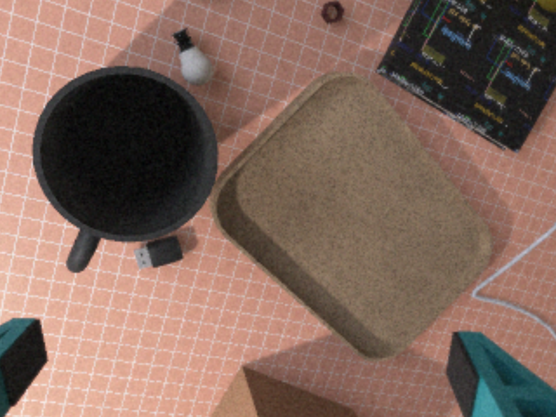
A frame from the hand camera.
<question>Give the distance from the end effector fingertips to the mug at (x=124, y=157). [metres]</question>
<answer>0.238</answer>
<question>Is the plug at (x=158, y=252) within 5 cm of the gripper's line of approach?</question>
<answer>no</answer>
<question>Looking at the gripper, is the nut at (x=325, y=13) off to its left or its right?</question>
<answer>right</answer>
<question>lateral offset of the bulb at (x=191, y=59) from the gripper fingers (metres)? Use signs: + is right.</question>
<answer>-0.054</answer>
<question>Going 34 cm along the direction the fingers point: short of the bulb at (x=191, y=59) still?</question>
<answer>no</answer>
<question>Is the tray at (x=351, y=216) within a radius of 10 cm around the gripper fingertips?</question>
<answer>no</answer>
